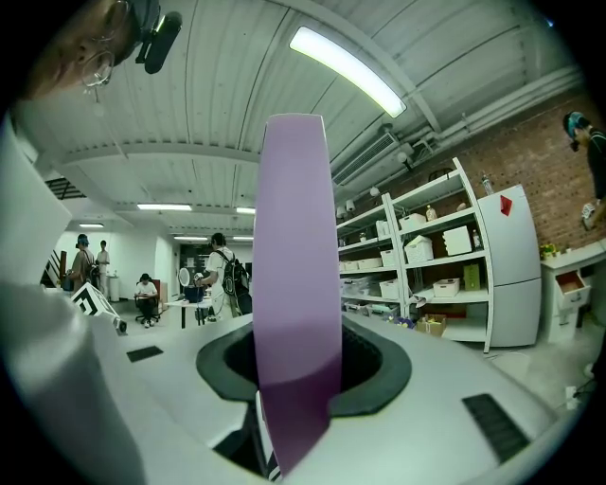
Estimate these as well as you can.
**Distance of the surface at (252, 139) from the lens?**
approx. 1.80 meters

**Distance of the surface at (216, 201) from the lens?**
approx. 3.27 meters

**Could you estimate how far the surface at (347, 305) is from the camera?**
approx. 2.33 meters

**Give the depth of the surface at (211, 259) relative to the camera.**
approx. 1.59 meters

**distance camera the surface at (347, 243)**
approx. 2.70 meters

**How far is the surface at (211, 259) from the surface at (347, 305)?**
approx. 2.23 meters

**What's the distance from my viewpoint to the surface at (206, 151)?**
approx. 1.67 meters

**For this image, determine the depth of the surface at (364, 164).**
approx. 2.07 meters

